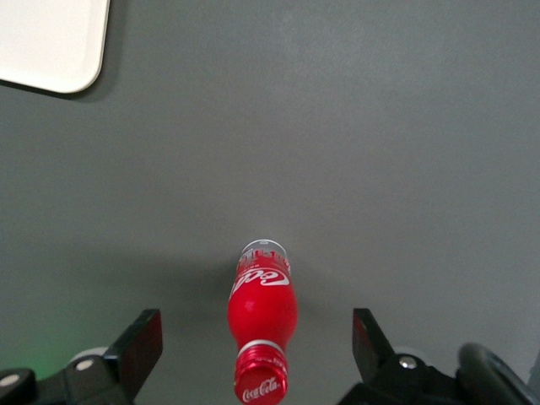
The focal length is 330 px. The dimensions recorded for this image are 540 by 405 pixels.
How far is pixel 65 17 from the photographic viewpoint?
292 millimetres

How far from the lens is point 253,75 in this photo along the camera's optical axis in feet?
1.018

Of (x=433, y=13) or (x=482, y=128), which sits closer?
(x=433, y=13)

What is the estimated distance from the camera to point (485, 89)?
32.0cm

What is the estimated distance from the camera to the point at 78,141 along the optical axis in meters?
0.313

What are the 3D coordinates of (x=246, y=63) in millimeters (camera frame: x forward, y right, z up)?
(308, -26, 133)

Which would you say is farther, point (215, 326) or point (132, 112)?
point (215, 326)

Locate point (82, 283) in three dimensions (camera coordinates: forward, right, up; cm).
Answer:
(33.7, -20.0, -8.5)

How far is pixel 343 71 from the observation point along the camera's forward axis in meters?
0.313

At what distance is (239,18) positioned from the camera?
11.84 inches

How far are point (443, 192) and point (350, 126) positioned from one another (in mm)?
121

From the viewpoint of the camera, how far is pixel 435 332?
0.365m

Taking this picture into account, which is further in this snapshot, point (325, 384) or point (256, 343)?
point (325, 384)

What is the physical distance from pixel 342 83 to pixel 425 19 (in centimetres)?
9.9

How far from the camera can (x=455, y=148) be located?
33.0 centimetres

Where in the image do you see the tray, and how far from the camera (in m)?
(51, 42), 0.295 m

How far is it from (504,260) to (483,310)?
61 millimetres

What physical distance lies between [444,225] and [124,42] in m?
0.367
